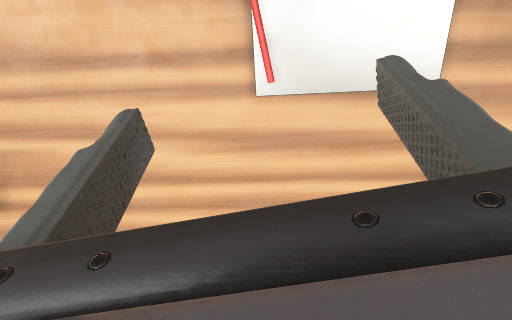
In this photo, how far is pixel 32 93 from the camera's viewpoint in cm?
39.4

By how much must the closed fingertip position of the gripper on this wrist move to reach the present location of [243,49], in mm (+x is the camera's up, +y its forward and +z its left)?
(80, 186, 13)

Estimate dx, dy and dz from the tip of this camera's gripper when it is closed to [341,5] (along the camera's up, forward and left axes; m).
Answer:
(0.111, 0.157, -0.074)

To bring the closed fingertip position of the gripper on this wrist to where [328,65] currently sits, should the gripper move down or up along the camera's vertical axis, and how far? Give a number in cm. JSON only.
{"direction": "up", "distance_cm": 6.5}

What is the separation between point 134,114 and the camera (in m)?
0.18

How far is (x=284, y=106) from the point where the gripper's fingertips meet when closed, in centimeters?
21.9

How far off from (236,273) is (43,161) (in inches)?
17.36

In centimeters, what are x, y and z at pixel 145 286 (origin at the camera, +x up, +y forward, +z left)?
(-2.1, 6.6, 1.9)

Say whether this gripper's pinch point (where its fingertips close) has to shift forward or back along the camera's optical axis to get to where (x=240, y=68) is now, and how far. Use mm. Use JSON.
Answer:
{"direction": "forward", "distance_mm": 195}

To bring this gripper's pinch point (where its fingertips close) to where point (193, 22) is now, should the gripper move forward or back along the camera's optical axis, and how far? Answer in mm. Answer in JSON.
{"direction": "forward", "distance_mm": 173}

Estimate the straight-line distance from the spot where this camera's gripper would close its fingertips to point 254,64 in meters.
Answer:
0.20

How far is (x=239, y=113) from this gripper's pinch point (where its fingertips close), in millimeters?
222

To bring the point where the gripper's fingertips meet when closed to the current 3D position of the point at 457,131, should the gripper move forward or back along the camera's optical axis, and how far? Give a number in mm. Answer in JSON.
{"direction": "back", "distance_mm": 78}

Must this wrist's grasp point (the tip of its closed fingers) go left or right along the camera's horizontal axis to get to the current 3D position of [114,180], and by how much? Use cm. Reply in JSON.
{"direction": "left", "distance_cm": 5.5}

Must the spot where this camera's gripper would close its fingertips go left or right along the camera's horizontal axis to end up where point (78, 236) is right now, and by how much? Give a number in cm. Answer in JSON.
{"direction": "left", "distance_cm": 5.5}

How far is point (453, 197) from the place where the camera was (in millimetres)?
68

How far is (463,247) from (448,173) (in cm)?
5.7

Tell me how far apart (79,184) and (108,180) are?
1.5 cm

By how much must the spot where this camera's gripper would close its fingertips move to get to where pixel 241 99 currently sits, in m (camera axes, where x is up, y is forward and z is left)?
(0.037, 0.212, 0.016)

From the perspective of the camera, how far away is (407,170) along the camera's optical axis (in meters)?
0.44
